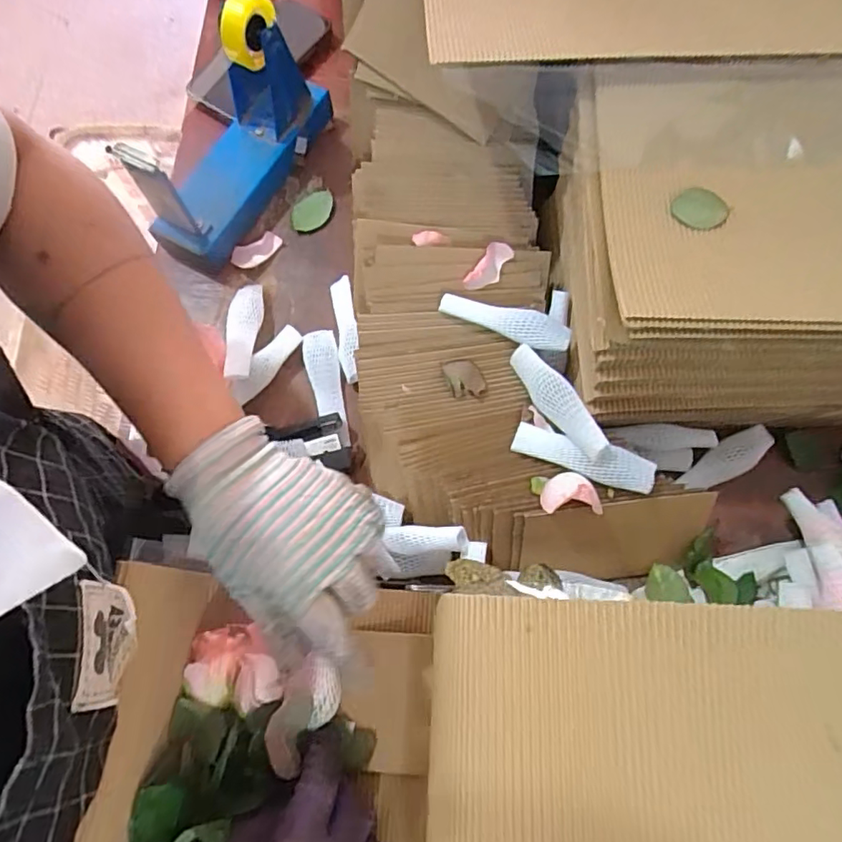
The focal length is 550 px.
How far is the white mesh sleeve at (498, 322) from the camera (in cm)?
41.5
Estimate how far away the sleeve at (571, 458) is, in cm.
38.2
